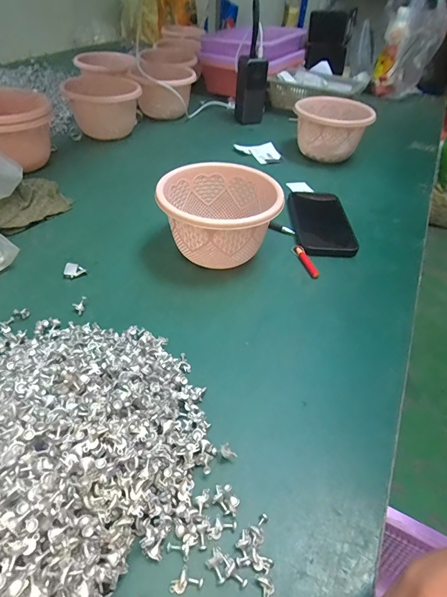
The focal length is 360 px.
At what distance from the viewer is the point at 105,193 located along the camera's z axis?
567 millimetres

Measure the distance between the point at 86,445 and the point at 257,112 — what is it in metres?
0.764

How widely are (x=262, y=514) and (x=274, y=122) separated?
773 mm

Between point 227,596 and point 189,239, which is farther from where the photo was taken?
point 189,239

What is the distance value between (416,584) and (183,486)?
14.8 centimetres

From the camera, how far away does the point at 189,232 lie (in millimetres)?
401

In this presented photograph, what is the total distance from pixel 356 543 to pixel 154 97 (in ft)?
2.653

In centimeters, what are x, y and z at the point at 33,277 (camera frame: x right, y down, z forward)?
(-21.9, -2.4, 41.5)

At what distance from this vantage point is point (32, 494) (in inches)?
7.87

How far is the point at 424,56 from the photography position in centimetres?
79.8

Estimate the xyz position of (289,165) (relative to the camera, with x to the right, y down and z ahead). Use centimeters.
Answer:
(12.2, -24.5, 66.4)

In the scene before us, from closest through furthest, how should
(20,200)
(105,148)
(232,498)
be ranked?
(232,498), (20,200), (105,148)

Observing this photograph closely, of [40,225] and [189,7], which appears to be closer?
[40,225]

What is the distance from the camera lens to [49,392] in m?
0.256

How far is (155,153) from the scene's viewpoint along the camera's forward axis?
69.9 cm

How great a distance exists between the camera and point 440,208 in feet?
6.227

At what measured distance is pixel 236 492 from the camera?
26.5 cm

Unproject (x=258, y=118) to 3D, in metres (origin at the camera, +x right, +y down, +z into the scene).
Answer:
(0.077, -0.395, 0.790)

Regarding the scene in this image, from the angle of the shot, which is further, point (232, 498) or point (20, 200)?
point (20, 200)

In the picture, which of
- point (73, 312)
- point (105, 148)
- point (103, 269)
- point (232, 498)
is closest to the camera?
point (232, 498)

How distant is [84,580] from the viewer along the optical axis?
0.193 meters

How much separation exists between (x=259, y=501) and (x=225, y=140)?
26.75 inches

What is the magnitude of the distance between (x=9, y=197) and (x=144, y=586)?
0.457 metres
